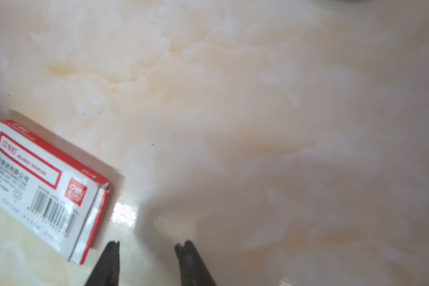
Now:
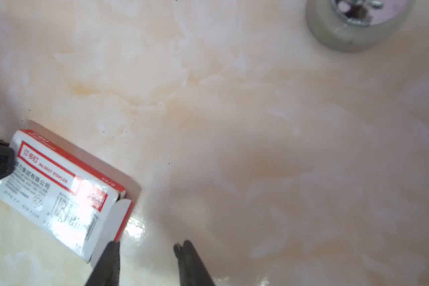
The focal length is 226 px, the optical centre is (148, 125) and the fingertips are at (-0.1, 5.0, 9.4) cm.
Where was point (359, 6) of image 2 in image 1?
out of view
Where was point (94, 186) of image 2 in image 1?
[73, 178]
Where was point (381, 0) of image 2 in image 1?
out of view
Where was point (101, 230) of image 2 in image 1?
[81, 225]
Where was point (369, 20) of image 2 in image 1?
out of view
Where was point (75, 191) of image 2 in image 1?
[54, 184]
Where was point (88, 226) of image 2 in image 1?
[68, 222]
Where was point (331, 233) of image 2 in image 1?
[341, 218]
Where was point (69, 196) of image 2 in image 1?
[49, 190]
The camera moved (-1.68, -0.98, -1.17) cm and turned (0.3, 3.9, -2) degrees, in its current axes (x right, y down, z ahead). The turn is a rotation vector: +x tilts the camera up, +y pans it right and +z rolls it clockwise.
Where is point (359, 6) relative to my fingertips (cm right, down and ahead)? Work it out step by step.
Match in image 1: out of view, so can't triangulate
Depth by eye ≈ 9.5 cm
Right of the camera ≈ 8.9 cm
Down from the camera ≈ -4.7 cm
From the fingertips = (right, down, depth) - fingertips = (8.9, -4.7, 9.5) - (-0.1, 5.0, 9.4) = (9.0, -9.7, 0.1) cm
Between the fingers? no
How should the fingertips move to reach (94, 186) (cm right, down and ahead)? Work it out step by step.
Match in image 1: (73, 178)
Lens distortion: small
Corrected for the turn = (73, 178) rotated by (-0.3, -3.9, 2) degrees = (53, 178)
Parallax in x = 53 - 94 = -41 px
Pixels from centre = 53 - 148 = -95 px
Depth = (focal length × move right - pixels from centre × move ahead) / parallax = (226 × (-1.68) - (-95) × (-1.17)) / (-41) = (-379.68 - 111.15) / (-41) = -490.83 / (-41) = 12.0 cm
Right of the camera ≈ -2.9 cm
Down from the camera ≈ 3.0 cm
From the fingertips = (right, down, depth) - fingertips = (-2.9, 3.0, 12.0) - (-0.1, 5.0, 9.4) = (-2.8, -2.0, 2.6) cm
Between the fingers? no
